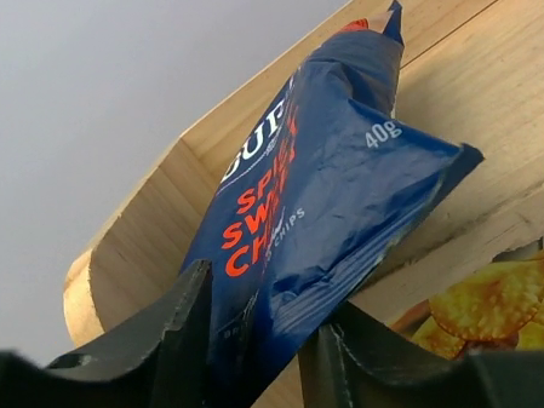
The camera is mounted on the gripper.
quick q: the spot at column 525, row 155 farther from cam than the spot at column 158, row 351? Answer yes or no.
Answer: yes
How far off is the spot at column 522, row 229 from whoever took this picture?
Answer: 0.131 metres
i need the depth for the spot at column 162, row 108
Answer: 0.445 metres
Report the point-to-point distance between the spot at column 525, row 155 and the spot at column 522, row 229.
Answer: 0.024 metres
Which is further into the scene, the spot at column 530, row 113 or the spot at column 26, row 204?
Answer: the spot at column 26, row 204
How far back from the lens is the spot at column 428, row 234?
Answer: 0.141 metres
